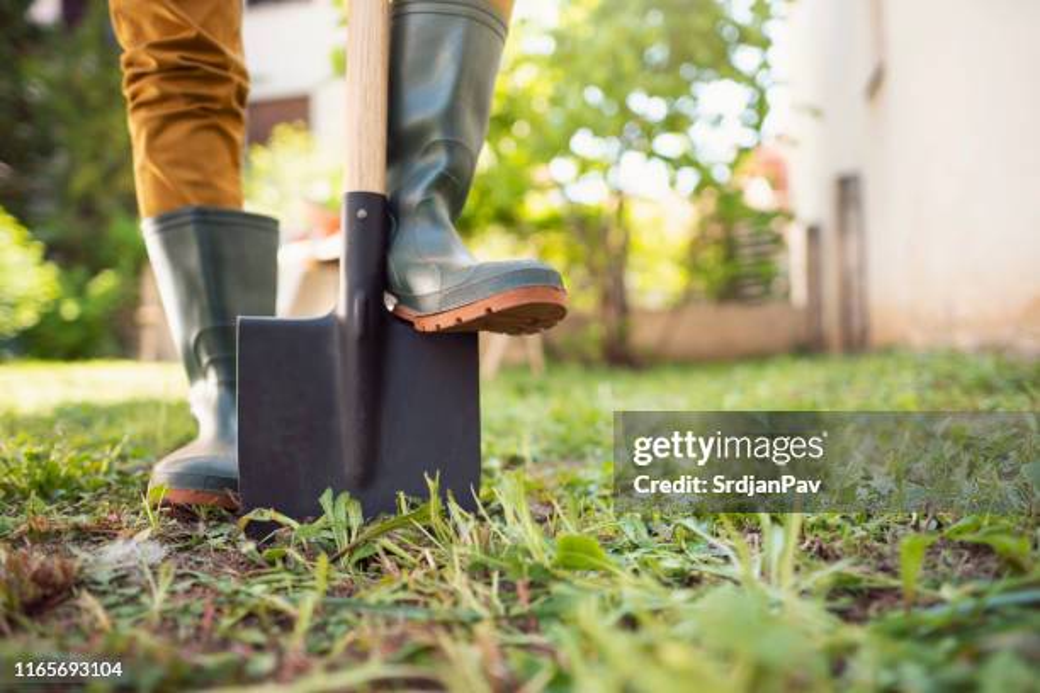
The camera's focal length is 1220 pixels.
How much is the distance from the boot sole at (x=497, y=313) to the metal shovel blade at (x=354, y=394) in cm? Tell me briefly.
14.9 cm
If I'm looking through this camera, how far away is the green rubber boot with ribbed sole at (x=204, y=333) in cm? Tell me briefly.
118.3 cm.
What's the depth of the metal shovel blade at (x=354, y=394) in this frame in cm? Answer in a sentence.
That's 104.4 cm.
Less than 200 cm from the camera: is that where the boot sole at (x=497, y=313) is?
yep
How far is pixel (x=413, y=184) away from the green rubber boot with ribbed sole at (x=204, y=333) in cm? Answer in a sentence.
It comes to 26.4 cm.
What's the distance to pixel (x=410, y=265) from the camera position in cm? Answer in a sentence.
I'd estimate 105.5 cm.
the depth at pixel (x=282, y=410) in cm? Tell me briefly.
Estimated at 104.9 cm.
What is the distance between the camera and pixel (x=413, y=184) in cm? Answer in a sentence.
The depth is 109.4 cm.
